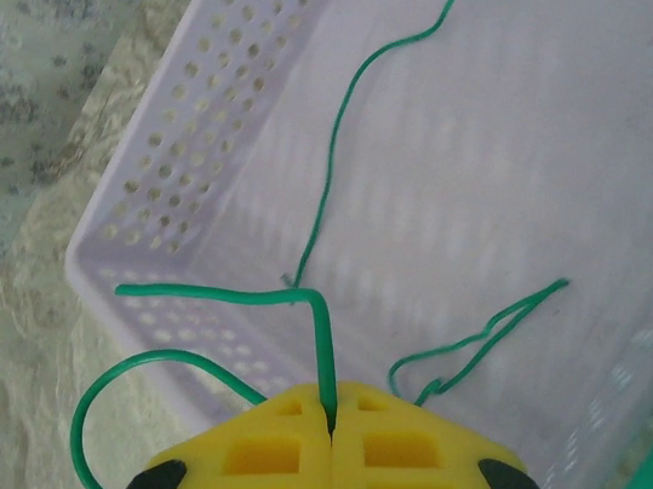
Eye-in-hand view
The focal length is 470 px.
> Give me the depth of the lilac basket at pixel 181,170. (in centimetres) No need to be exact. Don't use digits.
twenty-eight centimetres
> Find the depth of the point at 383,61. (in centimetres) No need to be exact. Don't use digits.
twenty-seven centimetres
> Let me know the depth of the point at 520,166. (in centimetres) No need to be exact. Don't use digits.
twenty-two centimetres
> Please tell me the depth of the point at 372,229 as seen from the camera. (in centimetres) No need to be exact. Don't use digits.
twenty-six centimetres
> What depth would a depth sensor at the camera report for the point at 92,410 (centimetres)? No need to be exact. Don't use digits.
thirty-five centimetres
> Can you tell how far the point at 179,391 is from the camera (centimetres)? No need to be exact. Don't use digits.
twenty centimetres
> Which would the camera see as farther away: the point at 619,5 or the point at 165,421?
the point at 165,421
